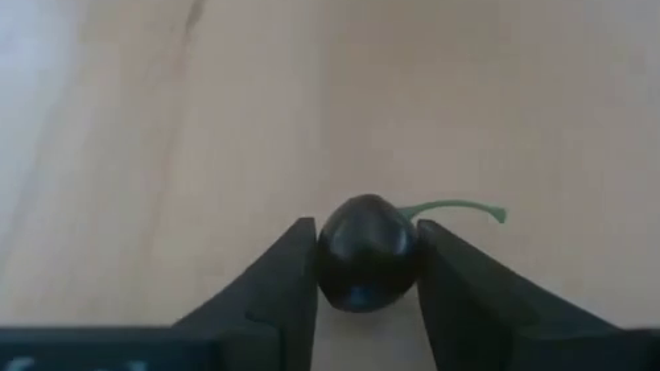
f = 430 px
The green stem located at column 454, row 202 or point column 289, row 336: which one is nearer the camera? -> Closer: point column 289, row 336
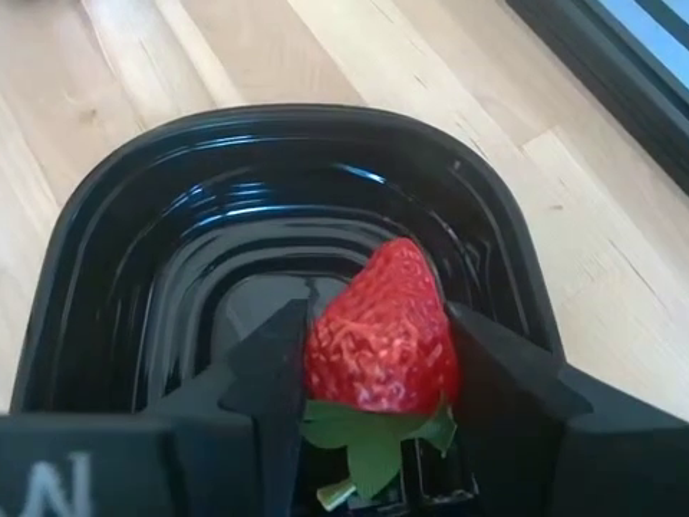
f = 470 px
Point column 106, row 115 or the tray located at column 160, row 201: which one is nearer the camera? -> Closer: the tray located at column 160, row 201
